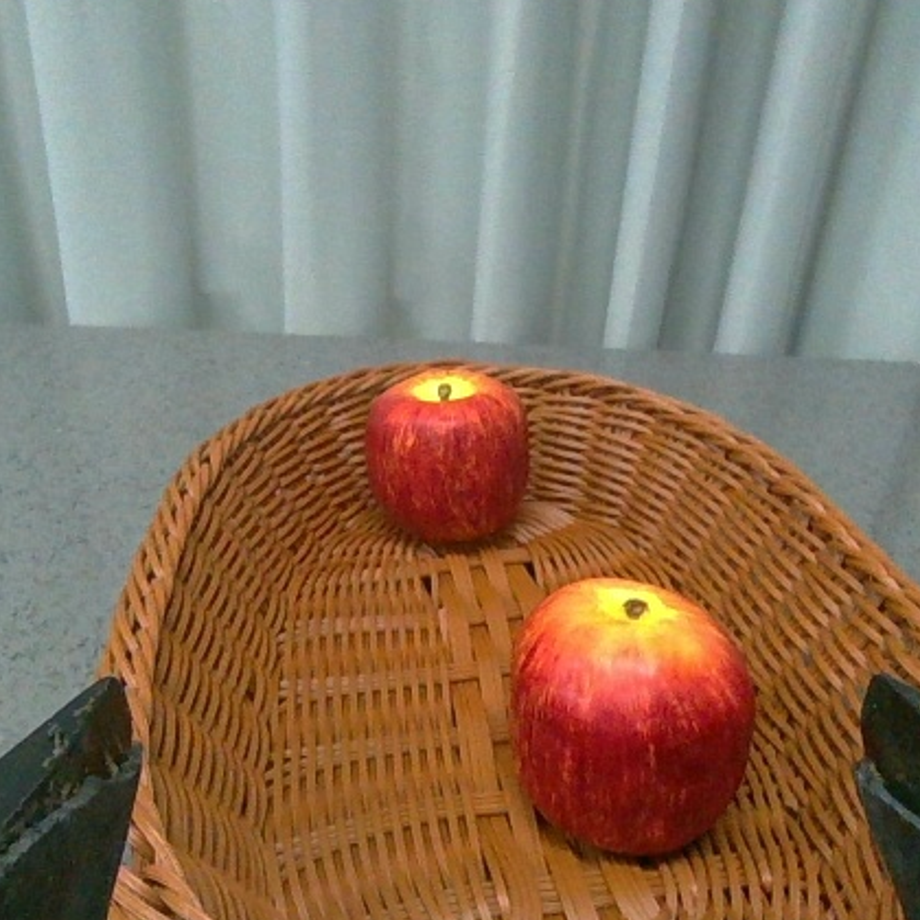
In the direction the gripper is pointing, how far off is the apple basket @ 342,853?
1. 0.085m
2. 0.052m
1
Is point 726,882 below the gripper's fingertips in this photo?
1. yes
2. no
1
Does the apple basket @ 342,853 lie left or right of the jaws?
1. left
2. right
1
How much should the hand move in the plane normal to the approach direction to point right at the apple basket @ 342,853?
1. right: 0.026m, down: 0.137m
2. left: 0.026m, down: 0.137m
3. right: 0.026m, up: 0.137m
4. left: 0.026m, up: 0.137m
2
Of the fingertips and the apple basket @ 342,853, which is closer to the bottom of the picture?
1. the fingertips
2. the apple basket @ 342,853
2
